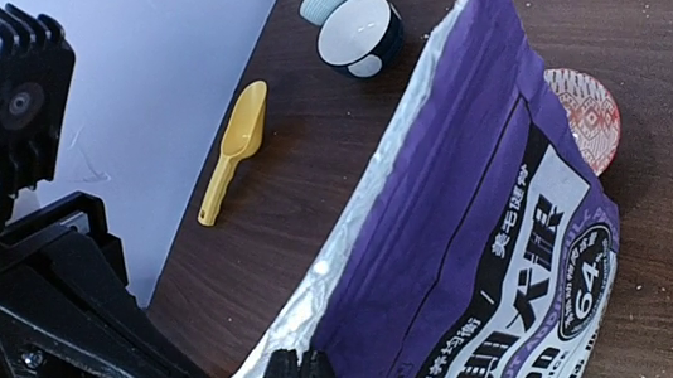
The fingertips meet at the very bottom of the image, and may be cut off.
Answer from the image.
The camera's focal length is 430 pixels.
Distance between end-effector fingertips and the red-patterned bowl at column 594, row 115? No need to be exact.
0.35 metres

